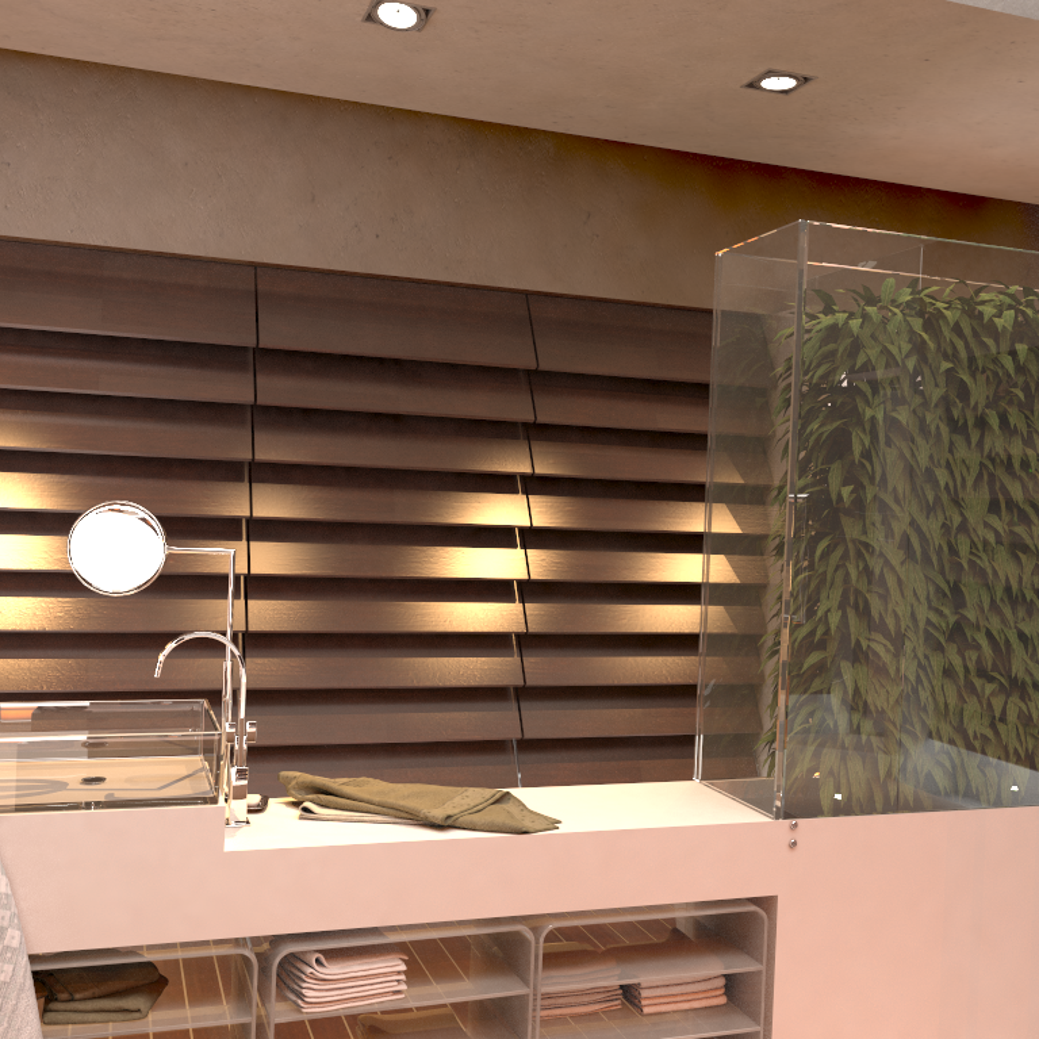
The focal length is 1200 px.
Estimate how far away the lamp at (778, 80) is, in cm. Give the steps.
Edge pixels: (743, 87), (814, 79)
Actual span ~ 21.0 cm
Span in the image = sqrt((814 - 743)**2 + (87 - 79)**2) = 71 px
Depth = focal length * actual span / span in the image = 1200 * 21.0 / 71 = 354.9 cm
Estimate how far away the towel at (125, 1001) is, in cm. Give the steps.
Edge pixels: (42, 1018), (165, 988)
Actual span ~ 22.4 cm
Span in the image = sqrt((165 - 42)**2 + (1018 - 988)**2) = 127 px
Depth = focal length * actual span / span in the image = 1200 * 22.4 / 127 = 211.7 cm
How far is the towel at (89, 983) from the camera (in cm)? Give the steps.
Edge pixels: (45, 984), (159, 975)
Actual span ~ 20.5 cm
Span in the image = sqrt((159 - 45)**2 + (984 - 975)**2) = 114 px
Depth = focal length * actual span / span in the image = 1200 * 20.5 / 114 = 215.8 cm
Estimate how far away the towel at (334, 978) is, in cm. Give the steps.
Edge pixels: (278, 983), (405, 974)
Actual span ~ 23.5 cm
Span in the image = sqrt((405 - 278)**2 + (983 - 974)**2) = 127 px
Depth = focal length * actual span / span in the image = 1200 * 23.5 / 127 = 222.0 cm
